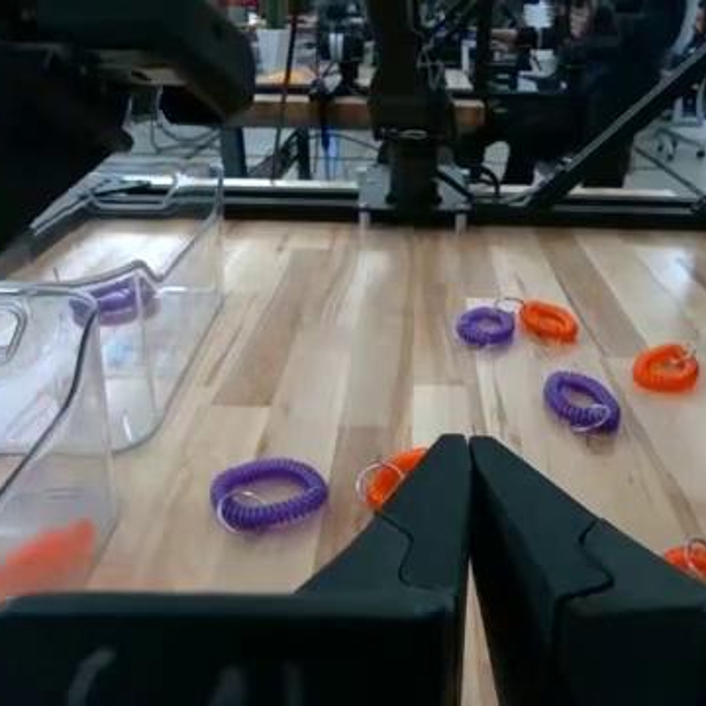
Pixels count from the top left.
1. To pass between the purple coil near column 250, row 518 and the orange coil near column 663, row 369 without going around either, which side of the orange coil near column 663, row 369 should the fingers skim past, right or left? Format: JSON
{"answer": "left"}
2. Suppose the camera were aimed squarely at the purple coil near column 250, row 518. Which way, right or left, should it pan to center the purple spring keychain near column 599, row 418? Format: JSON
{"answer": "right"}
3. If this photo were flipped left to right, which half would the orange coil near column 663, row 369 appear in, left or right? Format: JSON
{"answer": "left"}
